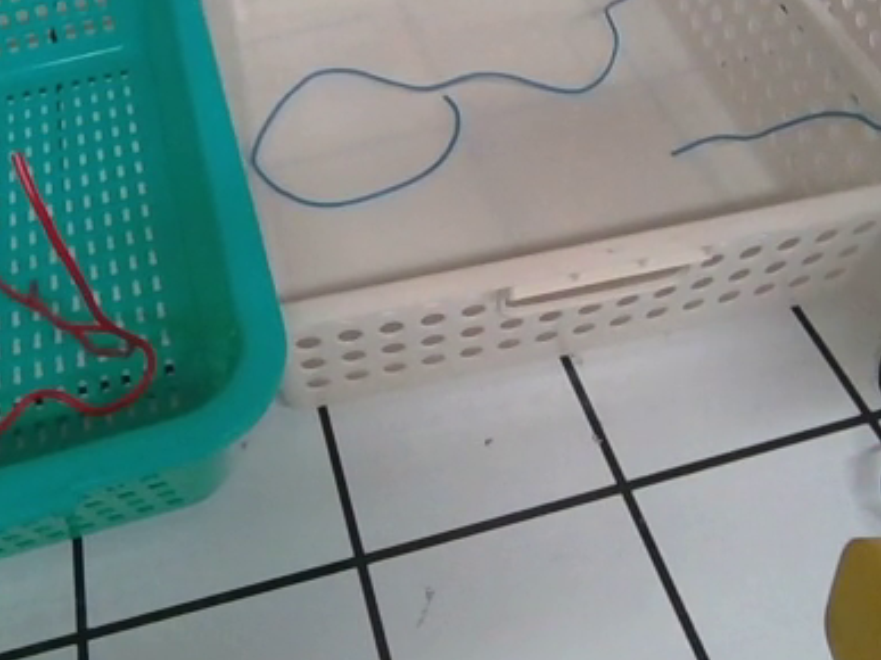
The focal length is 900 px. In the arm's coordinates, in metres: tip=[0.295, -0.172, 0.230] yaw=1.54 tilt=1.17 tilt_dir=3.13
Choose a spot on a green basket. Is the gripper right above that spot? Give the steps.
Green basket: pixel (196, 158)
Spot straight below the gripper: below the image
Error right in the image ≈ -0.070 m
Error up in the image ≈ 0.198 m
Image right, in the arm's axes = (cos(yaw), sin(yaw)) = (cos(1.54), sin(1.54)) = (0.031, 1.000)
Image up, in the arm's axes = (-sin(yaw), cos(yaw)) = (-1.000, 0.031)
Move = error right × image right + error up × image up = -0.070 × (0.031, 1.000) + 0.198 × (-1.000, 0.031) = (-0.200, -0.064) m
Goal = tip + move = (0.295, -0.172) + (-0.200, -0.064) = (0.095, -0.236) m
Distance to move = √((-0.200)² + (-0.064)²) = 0.210 m
Lined up (within 0.02 m)? 0.210 ≥ 0.02, so no
